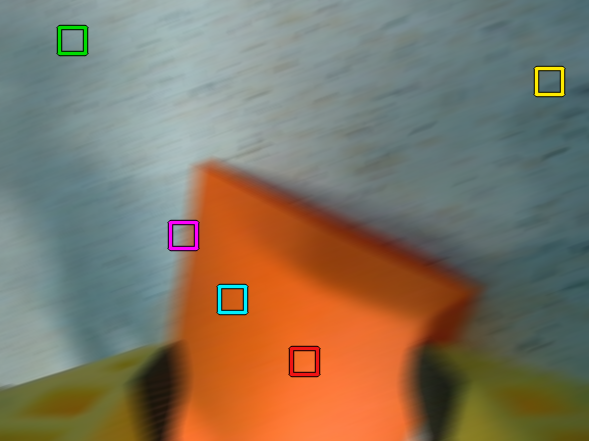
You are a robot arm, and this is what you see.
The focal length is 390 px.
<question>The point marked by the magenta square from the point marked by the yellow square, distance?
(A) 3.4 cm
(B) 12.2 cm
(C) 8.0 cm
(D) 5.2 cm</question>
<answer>B</answer>
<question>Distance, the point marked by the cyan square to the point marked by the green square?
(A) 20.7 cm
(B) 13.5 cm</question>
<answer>B</answer>
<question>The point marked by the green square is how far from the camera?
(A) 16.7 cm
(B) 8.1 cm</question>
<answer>A</answer>
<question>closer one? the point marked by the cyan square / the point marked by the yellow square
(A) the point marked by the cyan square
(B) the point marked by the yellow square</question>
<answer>B</answer>
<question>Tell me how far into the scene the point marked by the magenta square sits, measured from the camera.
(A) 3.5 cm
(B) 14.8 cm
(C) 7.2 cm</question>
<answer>B</answer>
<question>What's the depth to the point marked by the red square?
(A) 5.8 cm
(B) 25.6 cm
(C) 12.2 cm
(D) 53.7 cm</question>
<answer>C</answer>
